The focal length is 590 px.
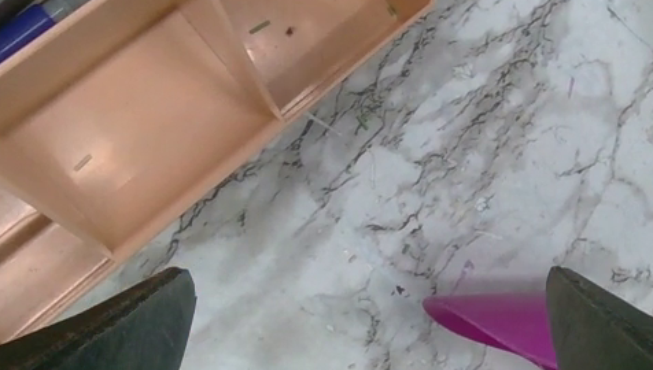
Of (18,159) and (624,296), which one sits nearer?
(18,159)

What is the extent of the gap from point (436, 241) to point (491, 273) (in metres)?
0.037

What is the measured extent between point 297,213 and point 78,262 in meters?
0.094

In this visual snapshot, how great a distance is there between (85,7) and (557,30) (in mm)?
236

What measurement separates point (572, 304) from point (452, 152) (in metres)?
0.182

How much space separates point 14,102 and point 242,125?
8.7cm

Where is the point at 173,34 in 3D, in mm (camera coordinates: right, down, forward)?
(-64, -63, 263)

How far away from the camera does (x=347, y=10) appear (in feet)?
0.924

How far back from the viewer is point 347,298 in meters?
0.288

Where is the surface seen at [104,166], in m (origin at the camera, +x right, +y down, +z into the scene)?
(-0.091, -0.007, 0.259)

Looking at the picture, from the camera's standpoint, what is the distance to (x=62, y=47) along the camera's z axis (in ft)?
0.637

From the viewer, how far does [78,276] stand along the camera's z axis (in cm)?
25.9

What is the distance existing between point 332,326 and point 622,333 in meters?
0.202

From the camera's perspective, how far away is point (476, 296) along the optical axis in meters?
0.302

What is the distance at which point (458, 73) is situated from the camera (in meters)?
0.297

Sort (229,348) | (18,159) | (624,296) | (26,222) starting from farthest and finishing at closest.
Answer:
1. (624,296)
2. (229,348)
3. (26,222)
4. (18,159)

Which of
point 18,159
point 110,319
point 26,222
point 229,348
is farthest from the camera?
point 229,348

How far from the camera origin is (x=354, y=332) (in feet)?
0.950

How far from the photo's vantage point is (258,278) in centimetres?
27.7

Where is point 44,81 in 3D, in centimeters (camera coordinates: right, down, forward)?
(-9.6, -3.5, 21.7)

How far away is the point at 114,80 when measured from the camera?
259 millimetres

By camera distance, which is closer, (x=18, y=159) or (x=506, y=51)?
(x=18, y=159)
